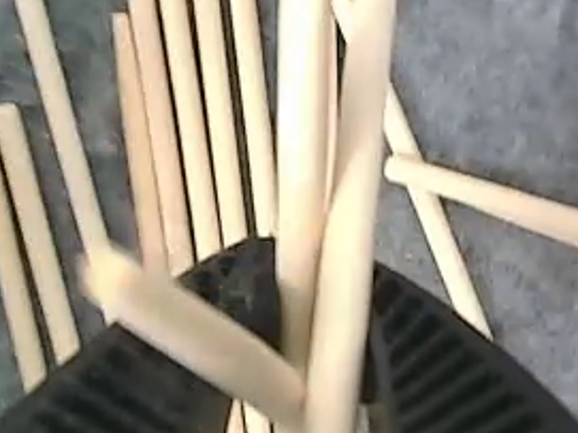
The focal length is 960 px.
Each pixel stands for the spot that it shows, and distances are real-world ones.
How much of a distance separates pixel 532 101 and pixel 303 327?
0.11m

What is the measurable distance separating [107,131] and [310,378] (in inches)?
4.52

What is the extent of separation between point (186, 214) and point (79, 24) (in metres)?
0.05

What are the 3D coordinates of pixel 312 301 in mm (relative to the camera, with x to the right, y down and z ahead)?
(3, 11, 123)

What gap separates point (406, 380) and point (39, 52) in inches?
5.33

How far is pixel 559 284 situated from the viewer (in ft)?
0.71

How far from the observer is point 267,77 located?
0.21 metres

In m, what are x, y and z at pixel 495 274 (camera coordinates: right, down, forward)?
(0.047, 0.013, 0.218)

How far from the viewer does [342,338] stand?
118 mm

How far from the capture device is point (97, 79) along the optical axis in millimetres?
217

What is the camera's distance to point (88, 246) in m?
0.22

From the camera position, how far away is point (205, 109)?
21.7 cm

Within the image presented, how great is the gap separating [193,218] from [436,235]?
0.180 ft

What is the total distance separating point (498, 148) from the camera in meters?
0.21

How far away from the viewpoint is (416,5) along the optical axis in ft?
0.68

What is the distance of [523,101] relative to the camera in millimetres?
209

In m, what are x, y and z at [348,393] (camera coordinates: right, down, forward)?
(0.007, 0.021, 0.118)

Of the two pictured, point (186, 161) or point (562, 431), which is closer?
point (562, 431)

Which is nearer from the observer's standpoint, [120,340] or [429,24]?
[120,340]

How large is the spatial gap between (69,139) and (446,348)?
0.420 feet
